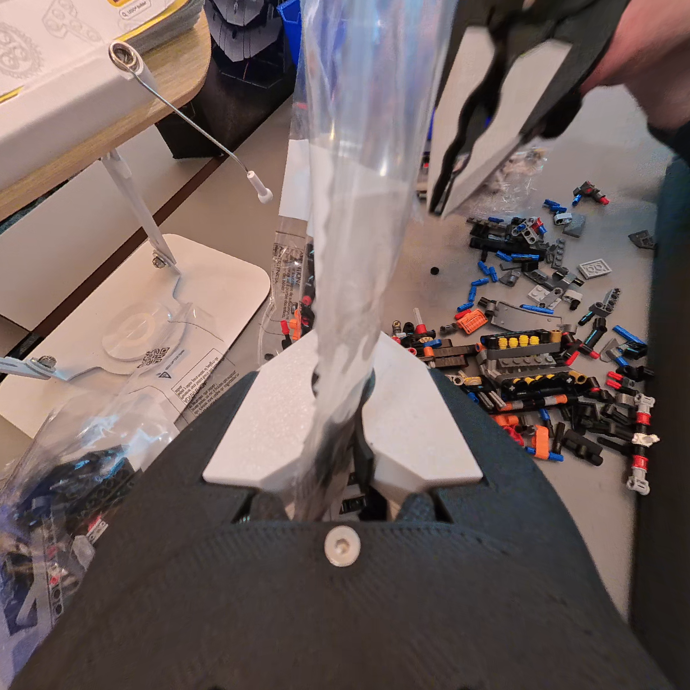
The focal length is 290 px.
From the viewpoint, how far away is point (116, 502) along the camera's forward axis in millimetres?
200

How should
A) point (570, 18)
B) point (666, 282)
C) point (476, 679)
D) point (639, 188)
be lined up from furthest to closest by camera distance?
point (639, 188) → point (666, 282) → point (570, 18) → point (476, 679)

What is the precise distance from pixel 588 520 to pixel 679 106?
312 mm

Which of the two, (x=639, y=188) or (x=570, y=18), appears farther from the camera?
(x=639, y=188)

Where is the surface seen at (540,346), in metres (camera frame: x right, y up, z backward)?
(0.147, -0.001, -0.217)

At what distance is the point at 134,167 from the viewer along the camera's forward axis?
0.40 metres

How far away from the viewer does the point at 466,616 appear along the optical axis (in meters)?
0.04

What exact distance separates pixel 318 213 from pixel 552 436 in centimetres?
23.9

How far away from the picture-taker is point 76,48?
0.428 feet

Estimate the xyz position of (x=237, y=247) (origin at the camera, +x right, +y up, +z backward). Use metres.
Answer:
(-0.120, 0.108, -0.321)

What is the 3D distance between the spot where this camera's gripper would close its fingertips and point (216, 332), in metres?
0.17

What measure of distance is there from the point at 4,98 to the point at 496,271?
1.101 feet

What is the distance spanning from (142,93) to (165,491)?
192 millimetres

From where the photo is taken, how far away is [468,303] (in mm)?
266

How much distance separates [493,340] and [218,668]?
0.23 meters

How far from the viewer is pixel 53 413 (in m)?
0.24

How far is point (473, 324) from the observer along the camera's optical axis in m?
0.26

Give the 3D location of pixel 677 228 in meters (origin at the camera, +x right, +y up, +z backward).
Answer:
(0.316, 0.110, -0.275)

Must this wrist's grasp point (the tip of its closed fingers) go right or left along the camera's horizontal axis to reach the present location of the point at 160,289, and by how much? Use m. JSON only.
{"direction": "left", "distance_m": 0.188}

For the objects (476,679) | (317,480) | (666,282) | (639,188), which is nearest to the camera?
(476,679)

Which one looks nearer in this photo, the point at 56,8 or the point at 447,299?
the point at 56,8

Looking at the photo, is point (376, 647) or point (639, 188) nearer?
point (376, 647)

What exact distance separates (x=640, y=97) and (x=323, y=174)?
0.33 metres

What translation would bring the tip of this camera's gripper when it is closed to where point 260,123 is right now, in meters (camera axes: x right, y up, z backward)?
(-0.126, 0.314, -0.278)

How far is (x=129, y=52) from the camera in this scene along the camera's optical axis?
136 mm

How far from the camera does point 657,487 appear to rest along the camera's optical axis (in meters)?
0.19

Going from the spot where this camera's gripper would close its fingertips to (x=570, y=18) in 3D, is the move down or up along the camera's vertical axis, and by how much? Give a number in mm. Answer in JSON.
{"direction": "up", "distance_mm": 155}
